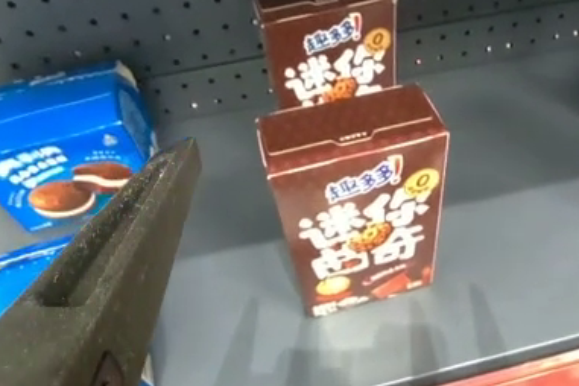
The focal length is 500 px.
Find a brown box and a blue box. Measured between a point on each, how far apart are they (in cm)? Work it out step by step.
Brown box: at (351, 151), depth ~ 25.7 cm
Blue box: at (58, 139), depth ~ 36.3 cm
Gap in the image plane ~ 21.9 cm
Depth gap = 36.3 - 25.7 = 10.6 cm
Total distance = sqrt(gap in the image plane**2 + depth gap**2) = sqrt(21.9**2 + 10.6**2) = 24.3 cm
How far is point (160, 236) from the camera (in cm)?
10.0
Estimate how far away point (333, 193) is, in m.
0.271
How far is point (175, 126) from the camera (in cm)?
48.2
